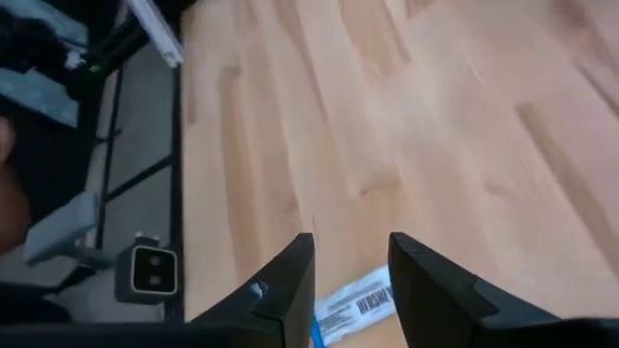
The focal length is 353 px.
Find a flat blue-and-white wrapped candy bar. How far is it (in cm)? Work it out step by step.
Pixel: (350, 307)
Edge pixels: (341, 288), (362, 328)
Apparent size = √((362 − 341)² + (328 − 288)²) = 45 px
Real size ≈ 3.0 cm
Depth = focal length × real size ÷ apparent size = 353 × 3.0 ÷ 45 = 23.5 cm
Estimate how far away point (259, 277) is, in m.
0.074
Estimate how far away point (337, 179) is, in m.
0.288
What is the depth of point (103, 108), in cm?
272.7
